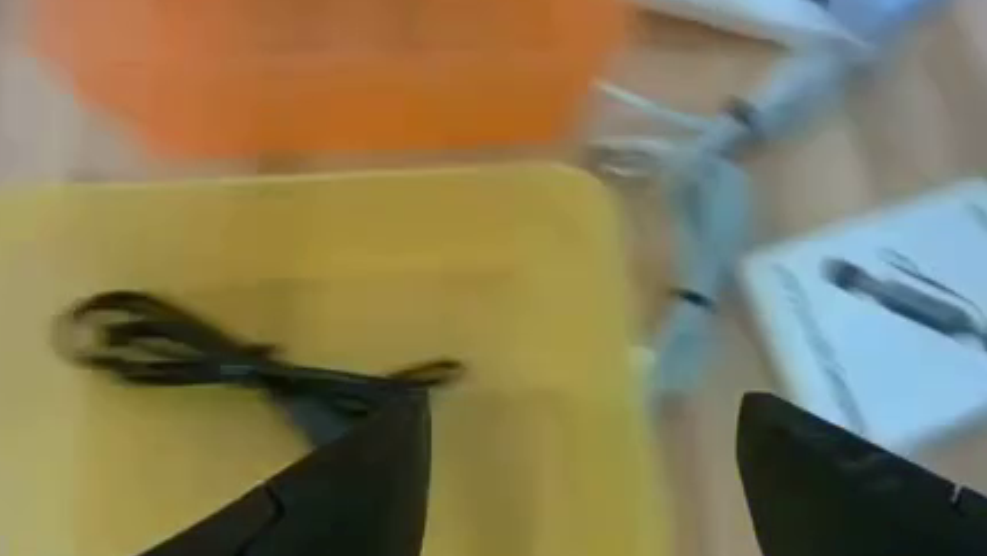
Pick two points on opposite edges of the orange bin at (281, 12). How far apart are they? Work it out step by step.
Physical span ≈ 23.8 cm
Edges: (33, 14), (620, 14)
Apparent span = 620 - 33 = 587 px
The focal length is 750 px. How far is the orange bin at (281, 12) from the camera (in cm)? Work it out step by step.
Distance = focal length * physical span / apparent span = 750 * 23.8 / 587 = 30.4 cm
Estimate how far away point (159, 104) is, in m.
0.258
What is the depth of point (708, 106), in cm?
31.5
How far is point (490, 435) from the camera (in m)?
0.260
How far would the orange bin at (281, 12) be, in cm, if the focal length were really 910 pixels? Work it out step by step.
Distance = focal length * physical span / apparent span = 910 * 23.8 / 587 = 36.9 cm
